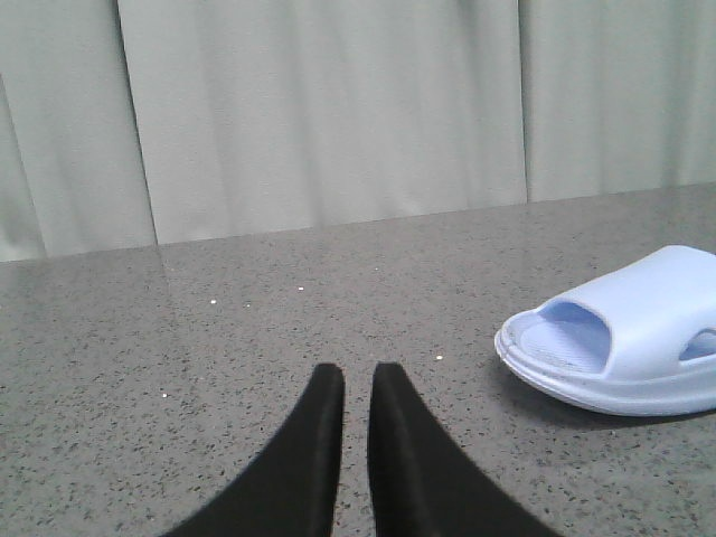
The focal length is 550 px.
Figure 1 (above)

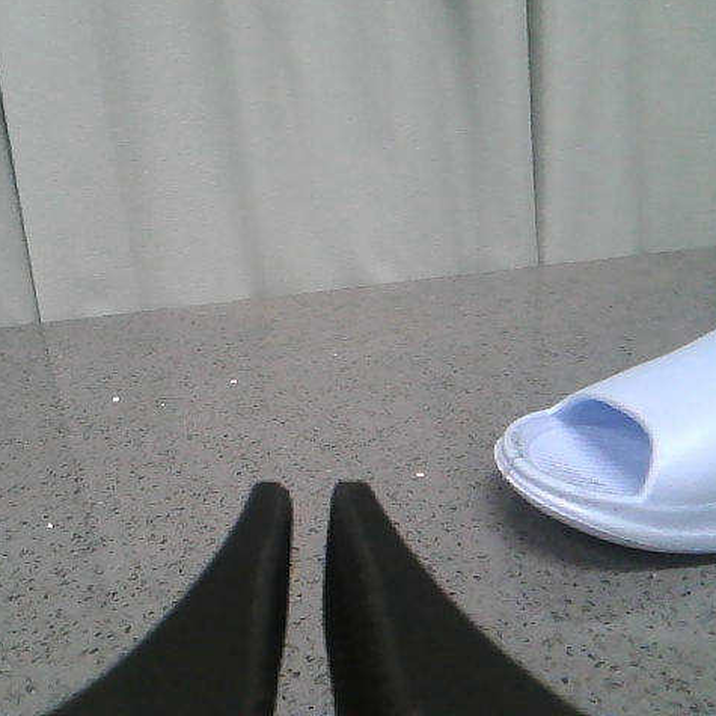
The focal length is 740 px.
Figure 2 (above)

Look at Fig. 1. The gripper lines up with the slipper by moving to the right.
